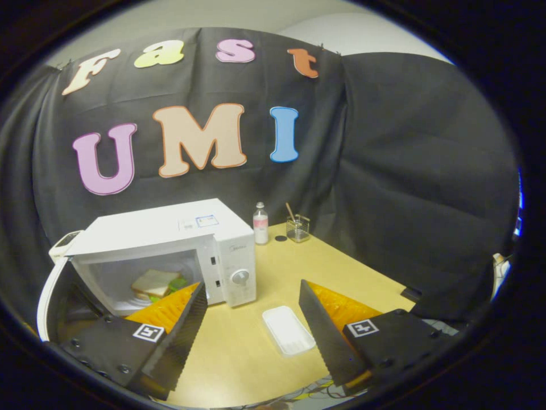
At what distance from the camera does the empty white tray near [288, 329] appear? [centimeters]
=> 30.5 cm
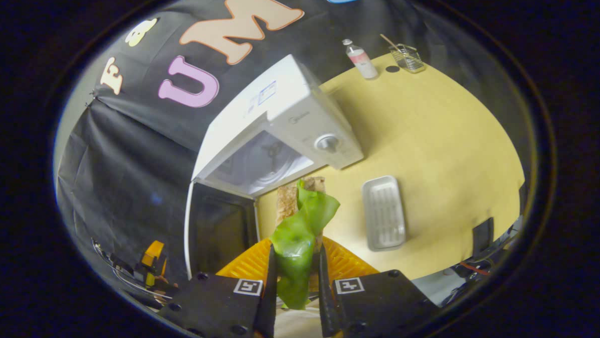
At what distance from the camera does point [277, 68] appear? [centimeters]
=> 33.8 cm
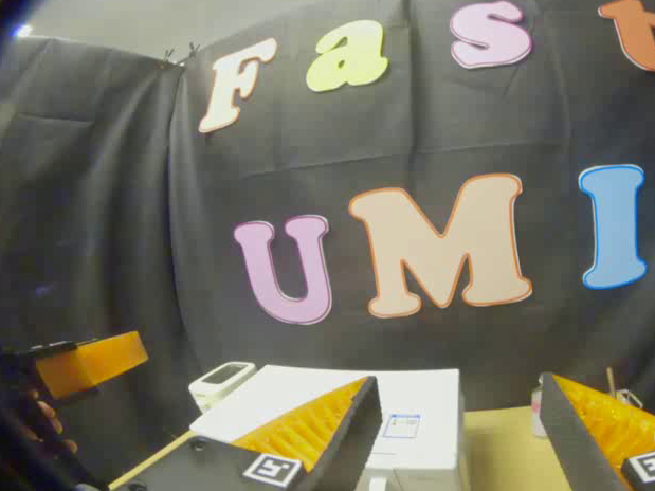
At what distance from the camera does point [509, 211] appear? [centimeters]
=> 59.9 cm
